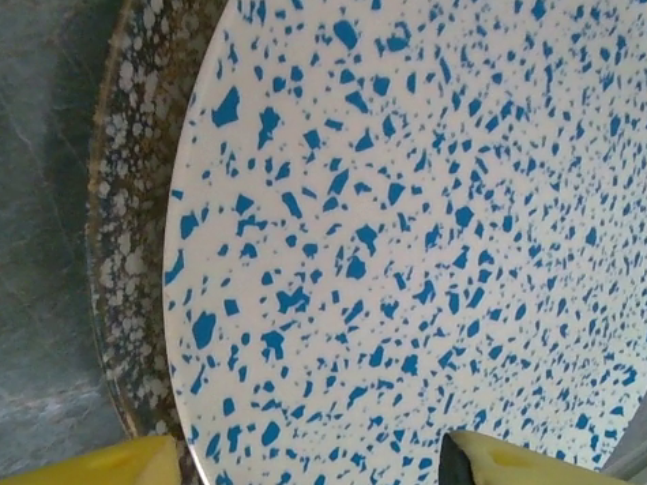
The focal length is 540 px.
### Compare the spot at pixel x=478, y=275 with the spot at pixel x=348, y=309: which one is closer to the camera?
spot at pixel x=348, y=309

### What is the depth value of the spot at pixel x=76, y=369? [cm]
12.6

### From this vantage point, how far off is the spot at pixel x=369, y=217? [cm]
14.6

### Which is farther away in this picture, the spot at pixel x=635, y=391 or the spot at pixel x=444, y=154?
spot at pixel x=635, y=391

